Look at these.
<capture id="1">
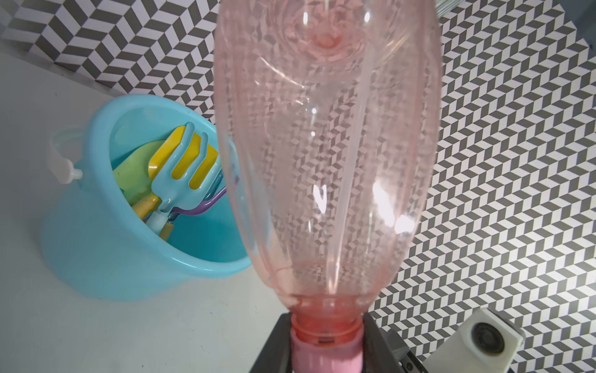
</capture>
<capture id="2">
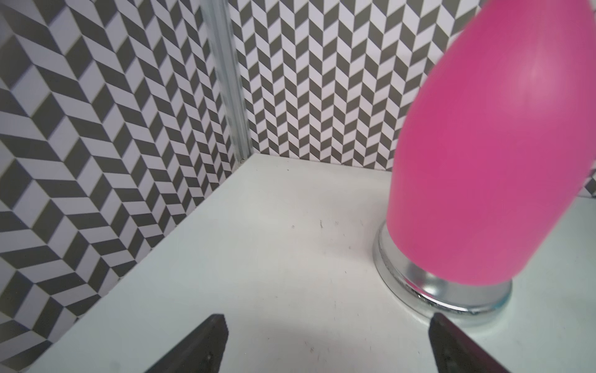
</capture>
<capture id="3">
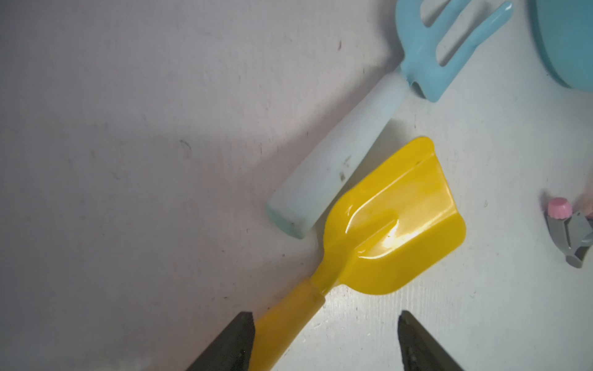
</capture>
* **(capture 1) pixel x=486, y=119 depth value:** 54.9 cm
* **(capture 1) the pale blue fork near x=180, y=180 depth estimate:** 28.6 cm
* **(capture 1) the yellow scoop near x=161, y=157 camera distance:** 28.9 cm
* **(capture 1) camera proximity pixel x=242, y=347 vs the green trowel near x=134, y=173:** the green trowel near x=134, y=173
